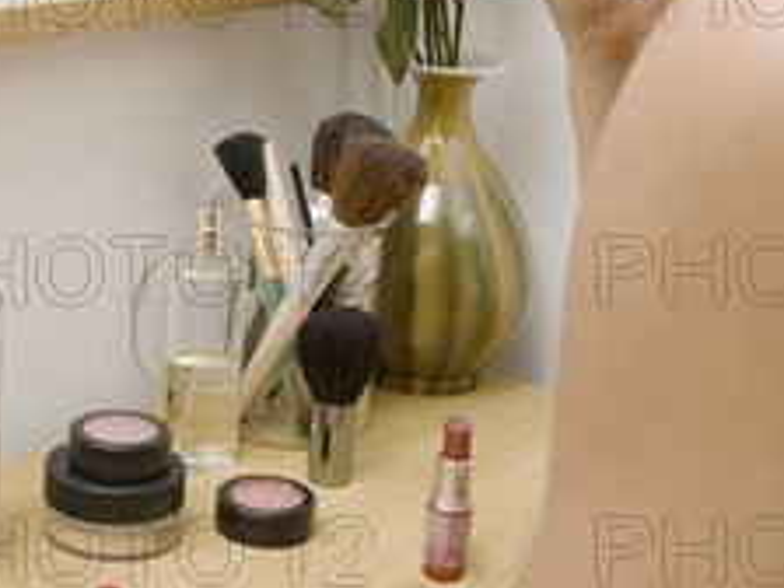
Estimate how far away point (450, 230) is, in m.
1.238
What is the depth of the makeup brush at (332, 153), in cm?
114.6
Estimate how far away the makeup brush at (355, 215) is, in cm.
111.8
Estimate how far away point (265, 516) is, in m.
1.021
